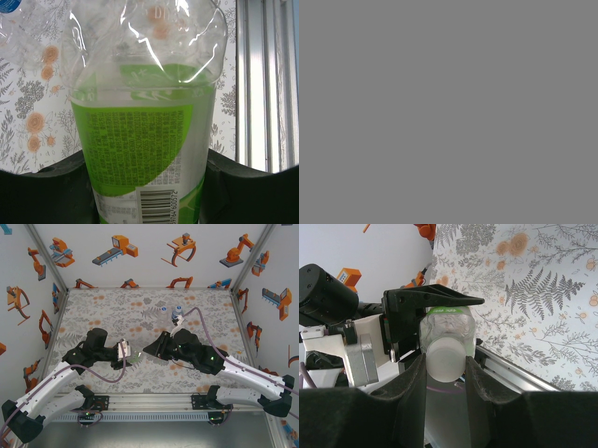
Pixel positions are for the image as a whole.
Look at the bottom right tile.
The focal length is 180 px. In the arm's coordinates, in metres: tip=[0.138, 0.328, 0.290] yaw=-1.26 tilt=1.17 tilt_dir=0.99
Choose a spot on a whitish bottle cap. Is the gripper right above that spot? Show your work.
Whitish bottle cap: pixel (445, 362)
Where the gripper would land: (447, 358)
Offset right in the picture ~ 0.003 m
Offset up in the picture ~ -0.002 m
Picture right, in the arm's axes = (cos(yaw), sin(yaw)) = (cos(-1.26), sin(-1.26)) = (0.306, -0.952)
Picture up, in the arm's axes = (-sin(yaw), cos(yaw)) = (0.952, 0.306)
Move = offset right * picture right + offset up * picture up = 0.003 * (0.306, -0.952) + (-0.002) * (0.952, 0.306) = (-0.001, -0.003) m
Goal = tip + move = (0.138, 0.328) + (-0.001, -0.003) = (0.137, 0.325) m
Length of the move = sqrt((-0.001)**2 + (-0.003)**2) = 0.003 m
Lined up (within 0.02 m)? 0.003 < 0.02, so yes
